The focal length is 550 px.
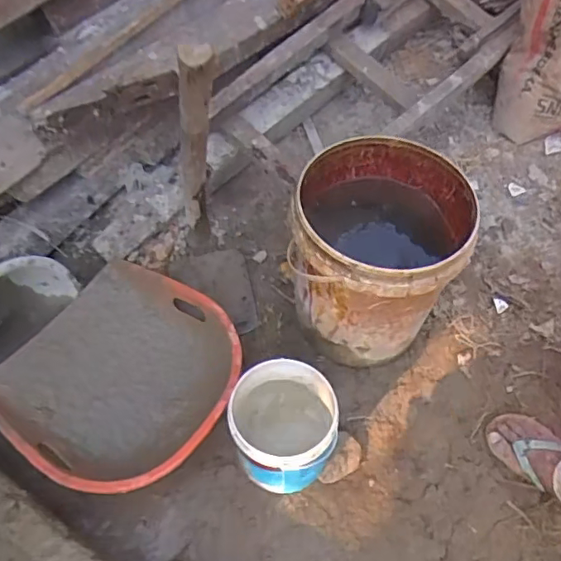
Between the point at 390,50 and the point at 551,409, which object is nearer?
the point at 551,409

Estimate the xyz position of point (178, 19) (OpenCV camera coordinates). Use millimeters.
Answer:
(-243, -621, 1311)

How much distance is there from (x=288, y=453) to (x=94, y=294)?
55.1cm

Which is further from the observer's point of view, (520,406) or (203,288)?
(203,288)

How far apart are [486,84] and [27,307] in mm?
1342

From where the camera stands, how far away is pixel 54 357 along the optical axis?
108.8 cm

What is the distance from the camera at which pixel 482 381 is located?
1118mm

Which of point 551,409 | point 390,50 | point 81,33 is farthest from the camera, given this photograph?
point 390,50

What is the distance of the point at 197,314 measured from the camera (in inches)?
44.31

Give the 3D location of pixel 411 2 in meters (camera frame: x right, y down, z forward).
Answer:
(0.364, -0.770, 1.526)

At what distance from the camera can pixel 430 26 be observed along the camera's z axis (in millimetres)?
1705

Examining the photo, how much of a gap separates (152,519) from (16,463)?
0.877 ft

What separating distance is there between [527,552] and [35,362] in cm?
96.1

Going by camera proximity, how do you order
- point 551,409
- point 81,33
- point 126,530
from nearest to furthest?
point 126,530, point 551,409, point 81,33

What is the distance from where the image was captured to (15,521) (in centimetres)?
84.9

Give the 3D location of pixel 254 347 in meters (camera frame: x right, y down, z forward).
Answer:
(-0.054, 0.139, 1.133)

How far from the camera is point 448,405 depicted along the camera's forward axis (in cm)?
109.3

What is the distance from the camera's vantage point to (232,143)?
127.3 cm

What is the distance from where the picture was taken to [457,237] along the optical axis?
1005 millimetres

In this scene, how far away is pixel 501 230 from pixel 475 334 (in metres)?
0.300

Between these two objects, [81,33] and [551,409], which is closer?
[551,409]

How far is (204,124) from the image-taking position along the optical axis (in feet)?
2.398

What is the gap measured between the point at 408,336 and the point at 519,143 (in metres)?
0.751
